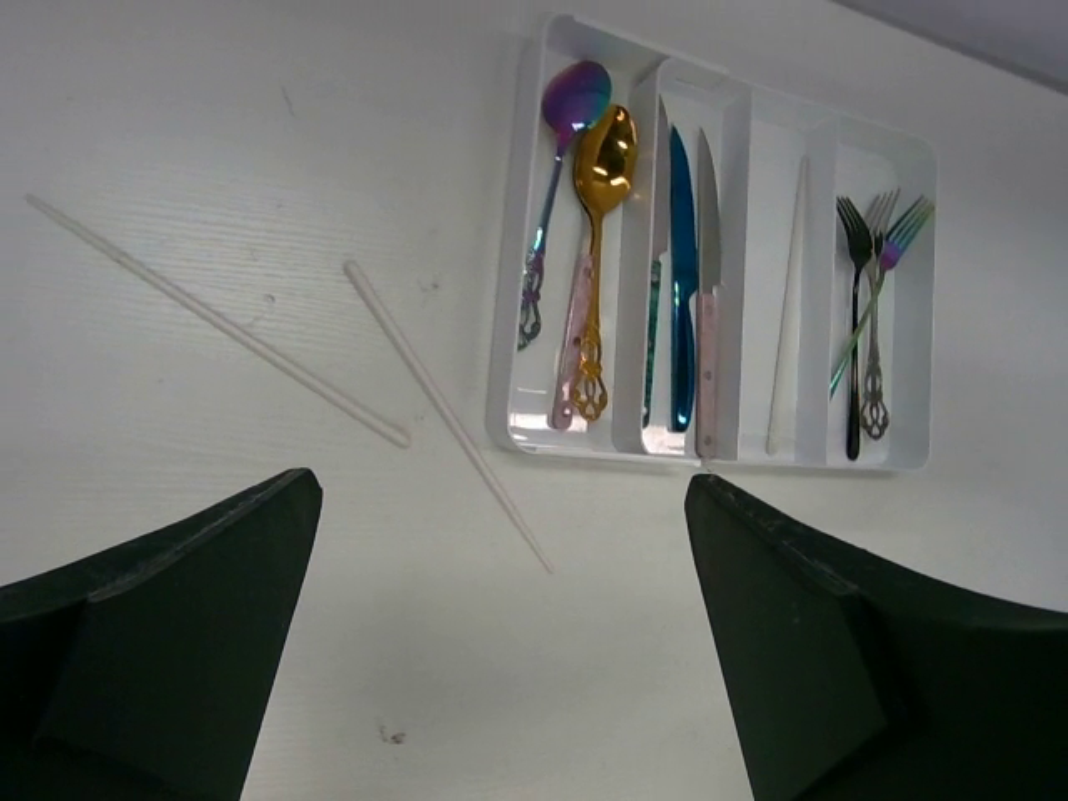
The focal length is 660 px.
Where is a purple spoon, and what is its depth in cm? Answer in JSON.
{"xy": [576, 90], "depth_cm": 41.2}
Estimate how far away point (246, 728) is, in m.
0.113
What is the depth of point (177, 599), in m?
0.091
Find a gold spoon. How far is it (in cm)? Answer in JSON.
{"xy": [601, 159], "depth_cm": 41.3}
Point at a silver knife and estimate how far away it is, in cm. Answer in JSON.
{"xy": [708, 282], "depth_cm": 46.4}
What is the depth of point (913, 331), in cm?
52.0
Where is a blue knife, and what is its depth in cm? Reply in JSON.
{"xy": [681, 251], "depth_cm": 45.6}
